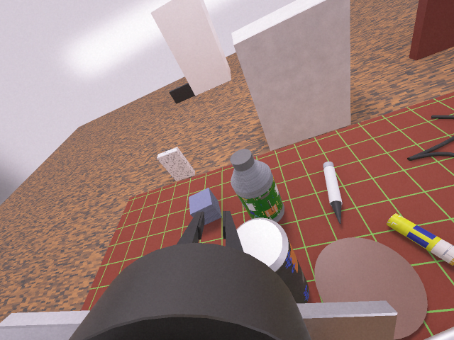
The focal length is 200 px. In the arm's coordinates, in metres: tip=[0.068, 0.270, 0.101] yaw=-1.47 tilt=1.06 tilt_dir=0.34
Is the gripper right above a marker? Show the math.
Marker: at (333, 189)
Spot straight below the gripper: (231, 238)
Offset right in the image ≈ 0.125 m
Offset up in the image ≈ 0.108 m
Image right, in the arm's axes = (cos(yaw), sin(yaw)) = (cos(-1.47), sin(-1.47)) = (0.101, -0.995)
Image up, in the arm's axes = (-sin(yaw), cos(yaw)) = (0.995, 0.101)
Move = offset right * image right + offset up * image up = 0.125 * (0.101, -0.995) + 0.108 * (0.995, 0.101) = (0.120, -0.113) m
Goal = tip + move = (0.068, 0.270) + (0.120, -0.113) = (0.188, 0.157) m
Distance to move = sqrt(0.120^2 + (-0.113)^2) = 0.165 m
Lined up (within 0.02 m)? 0.165 >= 0.02, so no
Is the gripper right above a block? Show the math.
Block: at (206, 205)
Spot straight below the gripper: (231, 238)
Offset right in the image ≈ -0.078 m
Offset up in the image ≈ 0.123 m
Image right, in the arm's axes = (cos(yaw), sin(yaw)) = (cos(-1.47), sin(-1.47)) = (0.101, -0.995)
Image up, in the arm's axes = (-sin(yaw), cos(yaw)) = (0.995, 0.101)
Move = offset right * image right + offset up * image up = -0.078 * (0.101, -0.995) + 0.123 * (0.995, 0.101) = (0.115, 0.090) m
Goal = tip + move = (0.068, 0.270) + (0.115, 0.090) = (0.183, 0.360) m
Distance to move = sqrt(0.115^2 + 0.090^2) = 0.146 m
Lined up (within 0.02 m)? 0.146 >= 0.02, so no
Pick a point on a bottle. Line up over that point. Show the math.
Bottle: at (255, 187)
Spot straight below the gripper: (231, 238)
Offset right in the image ≈ 0.024 m
Offset up in the image ≈ 0.086 m
Image right, in the arm's axes = (cos(yaw), sin(yaw)) = (cos(-1.47), sin(-1.47)) = (0.101, -0.995)
Image up, in the arm's axes = (-sin(yaw), cos(yaw)) = (0.995, 0.101)
Move = offset right * image right + offset up * image up = 0.024 * (0.101, -0.995) + 0.086 * (0.995, 0.101) = (0.088, -0.015) m
Goal = tip + move = (0.068, 0.270) + (0.088, -0.015) = (0.156, 0.255) m
Distance to move = sqrt(0.088^2 + (-0.015)^2) = 0.089 m
Lined up before the move (within 0.02 m)? 0.089 >= 0.02, so no
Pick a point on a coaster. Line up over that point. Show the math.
Coaster: at (372, 280)
Spot straight below the gripper: (231, 238)
Offset right in the image ≈ 0.119 m
Offset up in the image ≈ -0.016 m
Image right, in the arm's axes = (cos(yaw), sin(yaw)) = (cos(-1.47), sin(-1.47)) = (0.101, -0.995)
Image up, in the arm's axes = (-sin(yaw), cos(yaw)) = (0.995, 0.101)
Move = offset right * image right + offset up * image up = 0.119 * (0.101, -0.995) + (-0.016) * (0.995, 0.101) = (-0.004, -0.120) m
Goal = tip + move = (0.068, 0.270) + (-0.004, -0.120) = (0.064, 0.150) m
Distance to move = sqrt((-0.004)^2 + (-0.120)^2) = 0.120 m
Lined up before the move (within 0.02 m)? 0.120 >= 0.02, so no
